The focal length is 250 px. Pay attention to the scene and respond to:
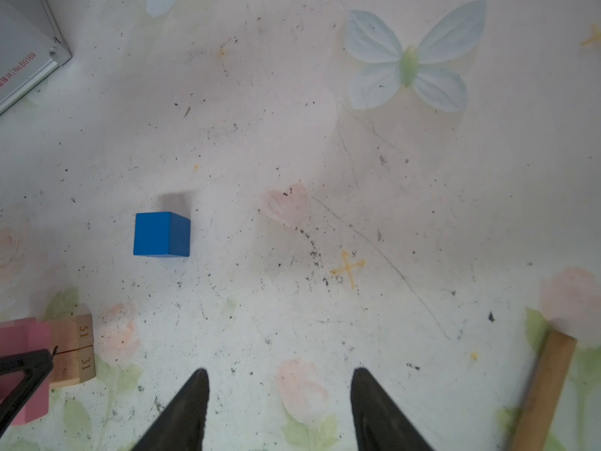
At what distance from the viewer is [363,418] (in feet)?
0.263

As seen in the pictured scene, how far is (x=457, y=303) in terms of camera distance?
0.590 ft

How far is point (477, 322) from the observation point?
0.580ft

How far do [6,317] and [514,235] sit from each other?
16.90 inches

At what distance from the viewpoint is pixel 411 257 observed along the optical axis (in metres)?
0.187

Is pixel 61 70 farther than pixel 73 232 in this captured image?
Yes

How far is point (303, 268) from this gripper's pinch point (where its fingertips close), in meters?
0.105

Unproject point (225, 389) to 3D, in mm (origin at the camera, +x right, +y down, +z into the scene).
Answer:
(-58, 118, 184)

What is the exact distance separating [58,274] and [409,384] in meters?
0.305

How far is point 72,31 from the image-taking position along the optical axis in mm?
256

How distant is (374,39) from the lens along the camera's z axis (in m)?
0.218

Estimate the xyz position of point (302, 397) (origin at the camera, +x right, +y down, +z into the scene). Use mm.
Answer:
(1, 117, 178)

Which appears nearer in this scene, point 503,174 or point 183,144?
point 503,174

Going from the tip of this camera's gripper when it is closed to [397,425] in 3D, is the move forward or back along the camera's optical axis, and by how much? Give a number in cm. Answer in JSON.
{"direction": "back", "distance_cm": 2.5}

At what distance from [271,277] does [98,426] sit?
0.606 ft

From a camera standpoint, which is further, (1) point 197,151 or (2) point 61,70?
(2) point 61,70

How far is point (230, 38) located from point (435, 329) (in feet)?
0.916

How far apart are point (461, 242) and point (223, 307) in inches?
7.10

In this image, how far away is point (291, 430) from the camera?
175 millimetres

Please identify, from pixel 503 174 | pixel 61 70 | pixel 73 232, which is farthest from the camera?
pixel 61 70

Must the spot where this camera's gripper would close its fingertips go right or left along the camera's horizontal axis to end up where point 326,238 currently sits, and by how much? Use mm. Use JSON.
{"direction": "right", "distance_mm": 28}

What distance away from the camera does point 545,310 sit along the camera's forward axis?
6.88 inches

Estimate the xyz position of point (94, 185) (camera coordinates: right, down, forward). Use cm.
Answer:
(-19.3, -3.5, 22.4)

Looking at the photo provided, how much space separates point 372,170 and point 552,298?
0.139 metres

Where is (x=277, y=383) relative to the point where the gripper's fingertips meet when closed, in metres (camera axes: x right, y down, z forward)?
(-0.009, 0.055, 0.090)

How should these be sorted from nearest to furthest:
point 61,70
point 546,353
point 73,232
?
point 546,353 < point 73,232 < point 61,70

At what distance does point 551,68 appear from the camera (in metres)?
0.200
